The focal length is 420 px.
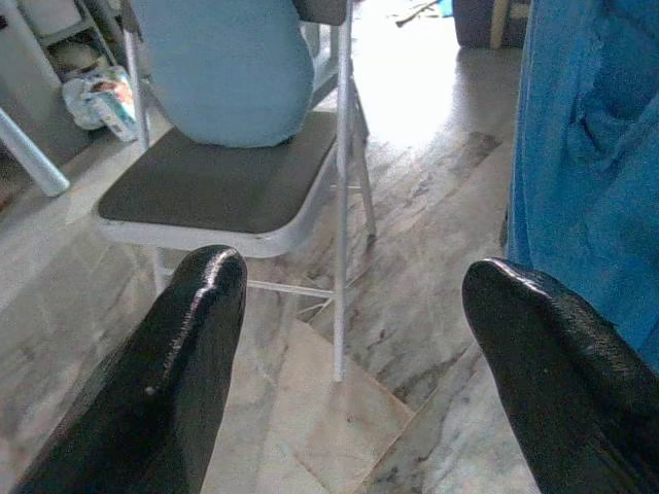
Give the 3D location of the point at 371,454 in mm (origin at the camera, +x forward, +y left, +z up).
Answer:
(752, -66, -373)

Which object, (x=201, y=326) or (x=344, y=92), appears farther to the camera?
(x=344, y=92)

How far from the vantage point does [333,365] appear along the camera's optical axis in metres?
0.866

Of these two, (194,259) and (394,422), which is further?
(394,422)

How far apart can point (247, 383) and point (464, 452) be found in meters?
0.438

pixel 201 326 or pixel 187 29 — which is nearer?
pixel 201 326

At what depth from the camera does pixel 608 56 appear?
1.326ft

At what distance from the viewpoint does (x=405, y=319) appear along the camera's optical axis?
0.910 m

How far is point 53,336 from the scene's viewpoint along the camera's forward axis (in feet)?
3.320

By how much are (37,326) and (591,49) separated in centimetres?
124.2

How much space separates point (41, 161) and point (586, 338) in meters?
1.617

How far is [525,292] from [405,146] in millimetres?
1271

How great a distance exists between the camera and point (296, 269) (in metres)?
1.044

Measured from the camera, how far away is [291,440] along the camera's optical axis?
783mm

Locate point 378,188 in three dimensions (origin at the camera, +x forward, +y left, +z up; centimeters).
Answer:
(118.1, -12.4, 16.7)

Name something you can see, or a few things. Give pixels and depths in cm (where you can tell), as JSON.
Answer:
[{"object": "folding chair", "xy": [221, 189]}, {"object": "light blue cushion", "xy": [226, 68], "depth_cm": 65.5}]

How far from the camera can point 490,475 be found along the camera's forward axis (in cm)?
70.6

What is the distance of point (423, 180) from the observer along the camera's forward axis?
1.180m
